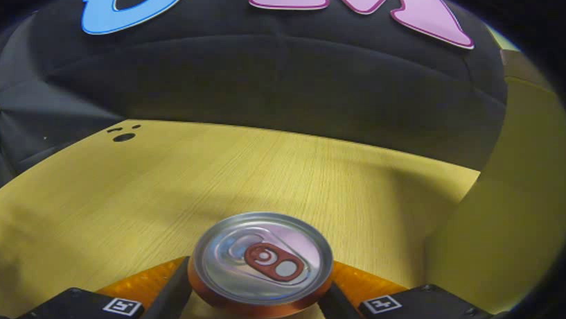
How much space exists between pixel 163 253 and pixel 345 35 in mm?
426

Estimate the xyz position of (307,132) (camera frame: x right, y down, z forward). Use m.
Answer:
(0.057, -0.071, 0.504)

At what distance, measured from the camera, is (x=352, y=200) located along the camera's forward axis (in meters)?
0.303

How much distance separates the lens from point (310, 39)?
31.3cm

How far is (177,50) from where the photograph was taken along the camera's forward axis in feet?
1.158

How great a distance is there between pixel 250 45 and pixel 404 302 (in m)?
0.418

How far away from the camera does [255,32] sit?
314 mm

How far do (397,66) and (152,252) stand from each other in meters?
0.467

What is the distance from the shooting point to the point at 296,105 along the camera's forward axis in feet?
1.451

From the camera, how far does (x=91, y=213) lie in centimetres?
20.4

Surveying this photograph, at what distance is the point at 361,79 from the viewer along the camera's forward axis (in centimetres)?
35.5

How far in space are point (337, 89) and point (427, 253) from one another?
33.9 cm

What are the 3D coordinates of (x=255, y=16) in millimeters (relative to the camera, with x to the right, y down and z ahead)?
(-31, -272, 289)

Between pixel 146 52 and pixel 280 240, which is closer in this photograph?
pixel 280 240

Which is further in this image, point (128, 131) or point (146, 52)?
point (128, 131)

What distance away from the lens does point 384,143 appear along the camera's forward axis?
18.79 inches

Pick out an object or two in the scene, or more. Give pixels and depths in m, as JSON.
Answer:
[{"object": "orange pop can", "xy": [258, 265], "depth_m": 0.089}]
